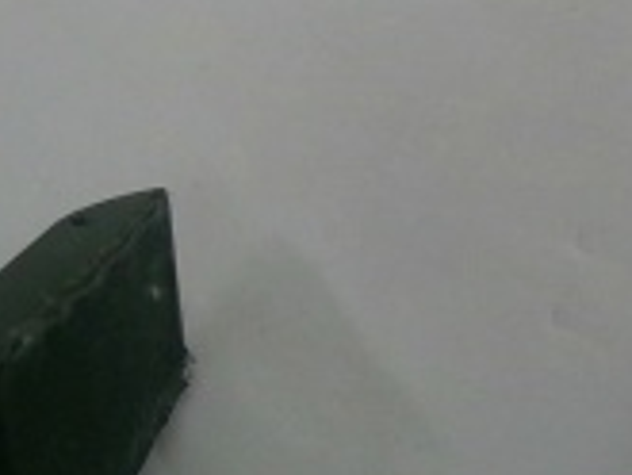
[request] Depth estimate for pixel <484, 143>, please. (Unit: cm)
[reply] Pixel <484, 143> lies at roughly 11.4 centimetres from the camera.
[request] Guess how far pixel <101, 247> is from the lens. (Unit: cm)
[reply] Pixel <101, 247> sits 7.7 centimetres from the camera.
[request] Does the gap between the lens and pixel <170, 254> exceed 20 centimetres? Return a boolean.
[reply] False
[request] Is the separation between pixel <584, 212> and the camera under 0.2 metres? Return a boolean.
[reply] True
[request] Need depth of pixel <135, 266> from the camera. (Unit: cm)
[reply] The z-distance from the camera to pixel <135, 266> is 7.9 centimetres.
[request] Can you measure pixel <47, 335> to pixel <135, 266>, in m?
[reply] The distance separating pixel <47, 335> and pixel <135, 266> is roughly 0.014 metres.
